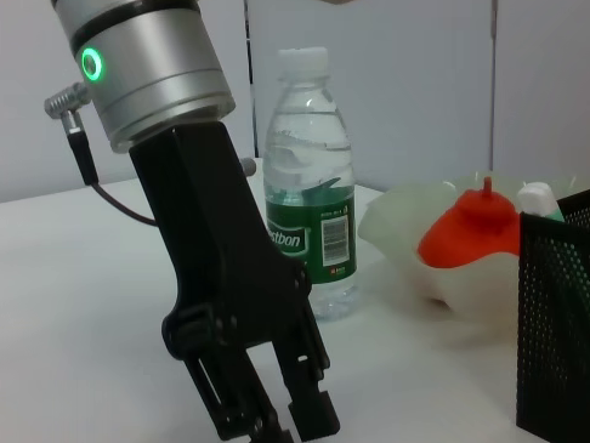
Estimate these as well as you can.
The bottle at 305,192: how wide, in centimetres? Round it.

6 cm.

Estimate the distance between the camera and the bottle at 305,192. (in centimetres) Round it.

46 cm.

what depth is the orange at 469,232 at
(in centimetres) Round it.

49 cm.

